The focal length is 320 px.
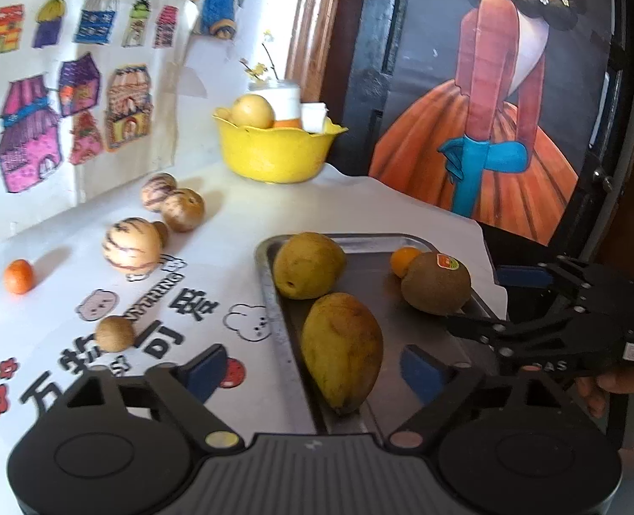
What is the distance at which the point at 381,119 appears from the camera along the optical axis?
0.723m

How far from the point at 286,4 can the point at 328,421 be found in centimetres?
64.4

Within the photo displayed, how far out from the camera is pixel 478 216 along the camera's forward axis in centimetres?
78.6

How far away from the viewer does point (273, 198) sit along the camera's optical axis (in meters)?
0.433

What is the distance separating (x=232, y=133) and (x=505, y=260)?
82.4 cm

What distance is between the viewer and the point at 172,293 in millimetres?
241

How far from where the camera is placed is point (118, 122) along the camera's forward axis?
0.291 m

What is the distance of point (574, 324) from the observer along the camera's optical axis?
14.2 centimetres

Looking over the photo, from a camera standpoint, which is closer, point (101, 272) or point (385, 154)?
point (101, 272)

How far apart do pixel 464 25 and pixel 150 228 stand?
0.795 meters

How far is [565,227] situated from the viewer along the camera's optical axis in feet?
2.367

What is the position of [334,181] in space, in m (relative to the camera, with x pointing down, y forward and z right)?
(-0.132, 0.534, 0.030)

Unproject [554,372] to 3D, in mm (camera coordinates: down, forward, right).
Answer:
(64, 134, 138)

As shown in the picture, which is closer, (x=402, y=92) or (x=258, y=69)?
(x=258, y=69)

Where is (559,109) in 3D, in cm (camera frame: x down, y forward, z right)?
(-39.7, 57.3, 63.5)

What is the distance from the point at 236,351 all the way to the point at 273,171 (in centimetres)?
30.8

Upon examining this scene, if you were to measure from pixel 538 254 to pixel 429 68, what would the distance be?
2.035 ft

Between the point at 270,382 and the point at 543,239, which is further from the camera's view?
the point at 543,239

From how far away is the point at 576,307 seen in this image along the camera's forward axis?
0.513 ft

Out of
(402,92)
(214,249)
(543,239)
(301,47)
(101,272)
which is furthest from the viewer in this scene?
(543,239)

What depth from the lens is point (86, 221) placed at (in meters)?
0.295

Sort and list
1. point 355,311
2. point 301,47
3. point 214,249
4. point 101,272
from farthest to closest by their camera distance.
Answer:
point 301,47, point 214,249, point 101,272, point 355,311

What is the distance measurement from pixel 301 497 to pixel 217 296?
22.4 centimetres
